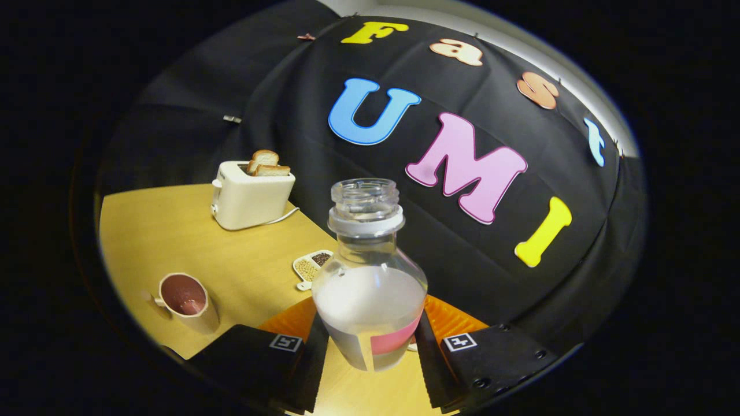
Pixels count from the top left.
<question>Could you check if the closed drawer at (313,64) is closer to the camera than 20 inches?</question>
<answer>The camera can't see the closed drawer from here.</answer>
<question>How far does the camera sit from the wooden table at (230,260)? Report lengths in inches.</question>
<answer>Close to 12.5 inches.</answer>
<question>Does this frame include the cream toaster?</question>
<answer>yes</answer>
